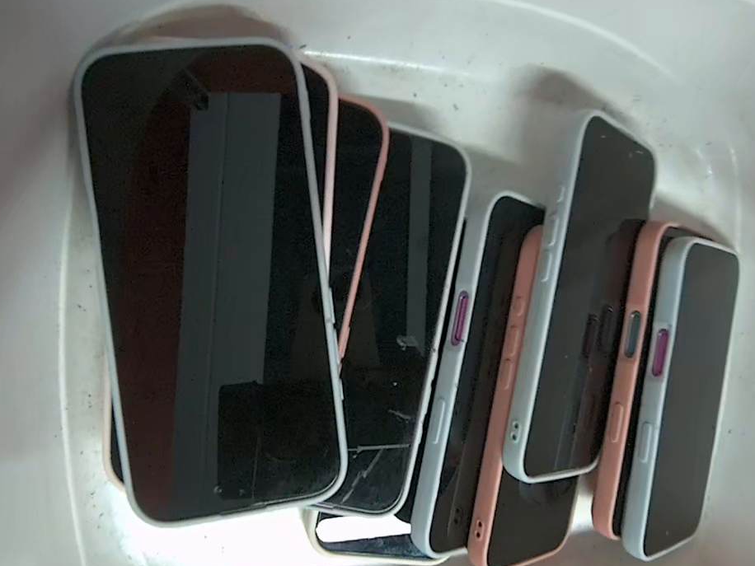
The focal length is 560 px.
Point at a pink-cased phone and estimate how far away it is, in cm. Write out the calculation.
Position in the image: (653, 234)
Endpoints: (600, 532), (653, 222)
Size in pixels = sqrt((653 - 600)**2 + (532 - 222)**2) = 314 px
Physical size ~ 14.4 cm
Depth = focal length * physical size / size in pixels = 560 * 14.4 / 314 = 25.7 cm
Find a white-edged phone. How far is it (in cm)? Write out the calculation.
Position in the image: (191, 114)
Endpoints: (97, 291), (324, 261)
Size in pixels = sqrt((324 - 97)**2 + (291 - 261)**2) = 229 px
Physical size ~ 7.6 cm
Depth = focal length * physical size / size in pixels = 560 * 7.6 / 229 = 18.6 cm
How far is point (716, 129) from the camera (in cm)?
29.0
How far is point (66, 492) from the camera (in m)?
0.202
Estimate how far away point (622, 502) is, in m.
0.273
